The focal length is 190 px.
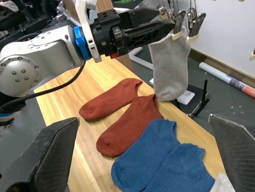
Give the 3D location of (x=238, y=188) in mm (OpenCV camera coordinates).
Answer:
(46, 39, 76)

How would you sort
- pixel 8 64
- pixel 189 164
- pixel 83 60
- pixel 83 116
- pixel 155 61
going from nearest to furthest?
1. pixel 8 64
2. pixel 83 60
3. pixel 189 164
4. pixel 155 61
5. pixel 83 116

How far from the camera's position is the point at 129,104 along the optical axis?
49.6cm

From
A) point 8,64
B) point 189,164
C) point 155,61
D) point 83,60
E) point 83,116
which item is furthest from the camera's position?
point 83,116

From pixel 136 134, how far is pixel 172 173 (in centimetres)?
11.6

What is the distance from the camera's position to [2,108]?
275 mm

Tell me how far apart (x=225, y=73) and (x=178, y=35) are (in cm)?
102.3

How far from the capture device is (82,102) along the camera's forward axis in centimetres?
56.1

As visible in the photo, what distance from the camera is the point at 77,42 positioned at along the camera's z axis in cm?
26.2

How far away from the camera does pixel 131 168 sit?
1.174ft

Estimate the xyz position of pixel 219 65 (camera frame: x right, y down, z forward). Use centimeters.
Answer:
(60.6, -19.7, 123.3)

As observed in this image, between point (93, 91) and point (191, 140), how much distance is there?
327 millimetres

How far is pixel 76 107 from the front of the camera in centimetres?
55.1

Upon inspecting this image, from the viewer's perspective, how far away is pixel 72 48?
26.4 cm

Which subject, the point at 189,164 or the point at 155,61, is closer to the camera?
the point at 189,164

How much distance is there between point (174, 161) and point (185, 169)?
22mm

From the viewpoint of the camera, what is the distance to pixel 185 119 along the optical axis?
1.356ft

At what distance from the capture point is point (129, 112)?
1.530 feet

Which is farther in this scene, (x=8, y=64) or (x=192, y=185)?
(x=192, y=185)

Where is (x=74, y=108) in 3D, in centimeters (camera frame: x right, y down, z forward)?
(-15.2, 3.7, 55.0)

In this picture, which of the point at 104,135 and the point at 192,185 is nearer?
the point at 192,185

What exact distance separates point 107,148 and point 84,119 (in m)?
0.13

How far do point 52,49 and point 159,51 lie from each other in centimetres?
20.3
